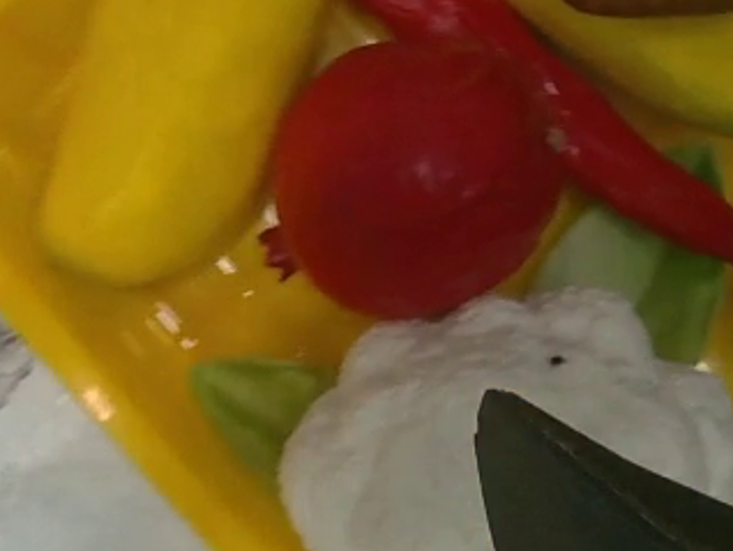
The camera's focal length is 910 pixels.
the point at [236, 160] distance to camera	10 in
the point at [1, 540] distance to camera	11 in
the point at [694, 381] distance to camera	9 in
the point at [238, 296] distance to camera	11 in
the point at [457, 21] distance to camera	10 in
the point at [542, 72] distance to camera	10 in
